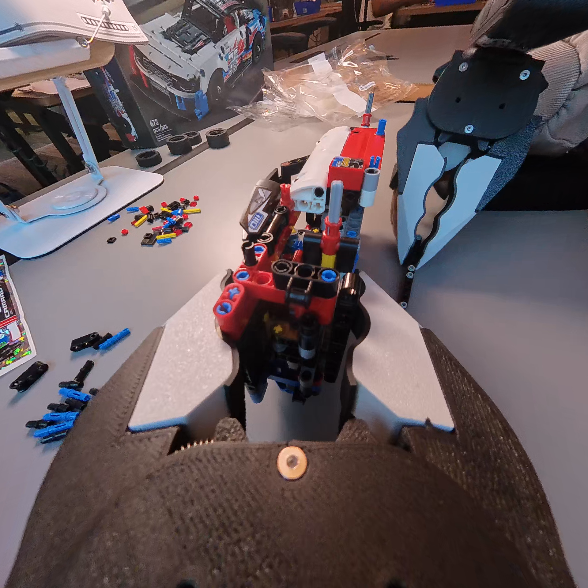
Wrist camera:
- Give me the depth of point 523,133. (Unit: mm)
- 184 millimeters
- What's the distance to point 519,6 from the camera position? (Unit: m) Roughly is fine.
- 0.11 meters
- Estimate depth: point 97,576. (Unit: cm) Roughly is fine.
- 4 centimeters
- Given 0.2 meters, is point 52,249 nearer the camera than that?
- no
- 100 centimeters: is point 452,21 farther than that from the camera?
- yes
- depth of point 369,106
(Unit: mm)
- 191 millimeters
